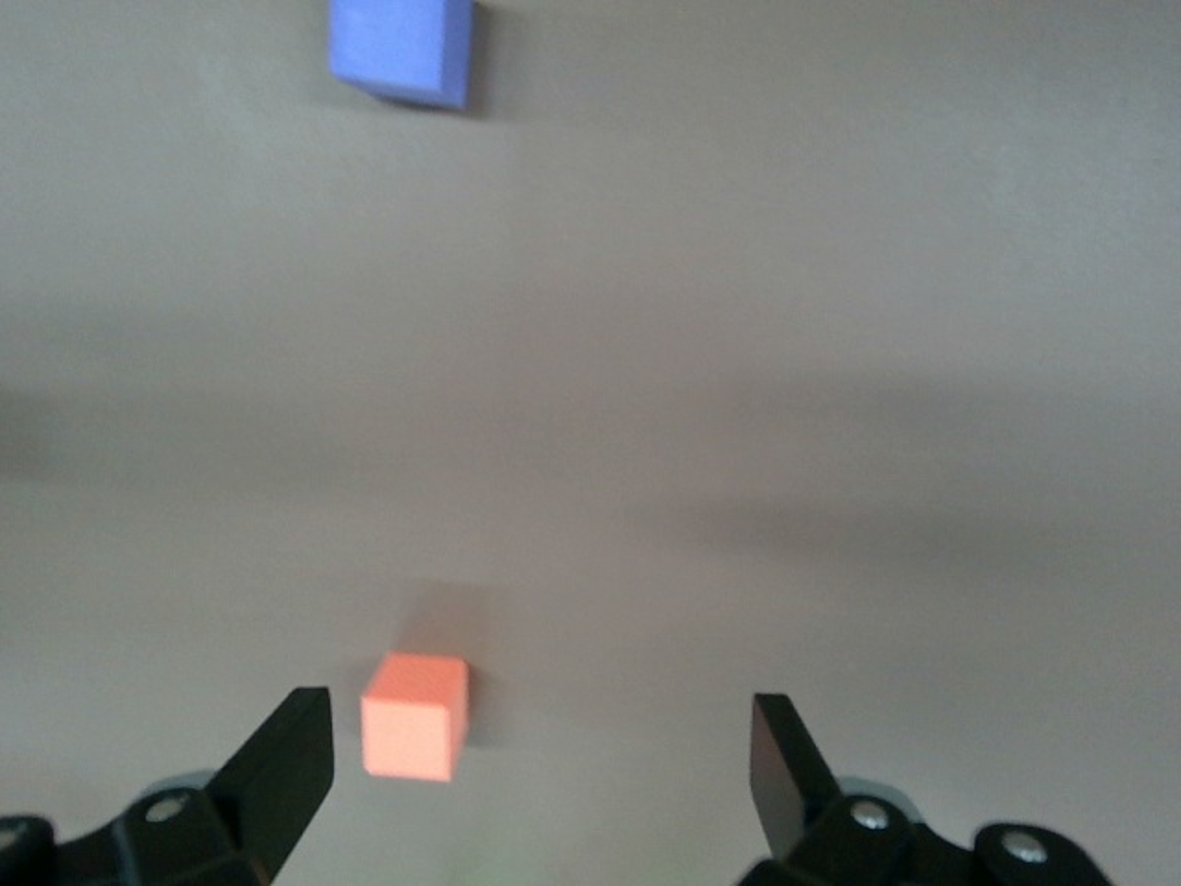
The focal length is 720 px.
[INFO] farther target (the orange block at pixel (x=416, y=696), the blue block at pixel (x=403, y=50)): The orange block
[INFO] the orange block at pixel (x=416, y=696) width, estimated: 76mm
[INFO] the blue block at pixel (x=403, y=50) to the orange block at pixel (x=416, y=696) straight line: 406mm
